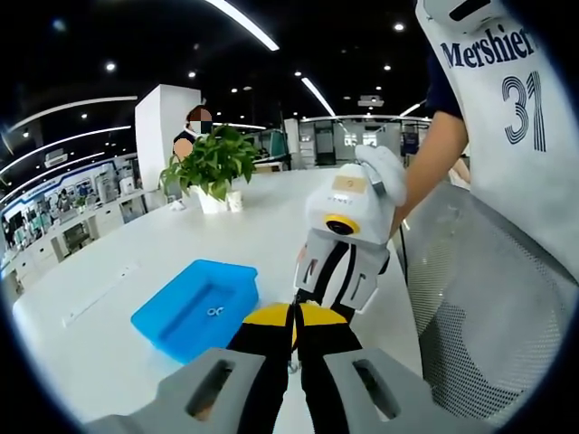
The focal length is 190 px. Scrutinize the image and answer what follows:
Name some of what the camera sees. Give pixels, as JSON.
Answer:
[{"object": "potted plant", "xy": [210, 167]}]

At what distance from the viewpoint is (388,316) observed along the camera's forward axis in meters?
0.21

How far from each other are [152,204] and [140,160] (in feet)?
3.12

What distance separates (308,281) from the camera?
0.18m

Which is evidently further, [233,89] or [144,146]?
[233,89]

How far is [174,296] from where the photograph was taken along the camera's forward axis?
0.756 feet

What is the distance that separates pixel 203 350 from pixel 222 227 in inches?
18.39

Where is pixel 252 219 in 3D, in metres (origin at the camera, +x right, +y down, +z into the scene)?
(-0.133, 0.003, 0.618)

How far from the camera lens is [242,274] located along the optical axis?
26.4 cm

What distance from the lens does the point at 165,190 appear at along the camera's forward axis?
0.56 m

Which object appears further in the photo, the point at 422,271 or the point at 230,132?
the point at 230,132

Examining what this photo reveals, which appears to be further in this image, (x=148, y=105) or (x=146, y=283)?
(x=148, y=105)

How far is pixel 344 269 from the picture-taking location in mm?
324

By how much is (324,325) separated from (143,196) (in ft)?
13.00

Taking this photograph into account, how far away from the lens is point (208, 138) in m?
0.64

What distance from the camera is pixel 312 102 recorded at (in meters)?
4.67

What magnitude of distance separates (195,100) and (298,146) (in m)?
3.17

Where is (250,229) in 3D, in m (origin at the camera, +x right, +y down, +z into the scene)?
(-0.125, 0.031, 0.542)
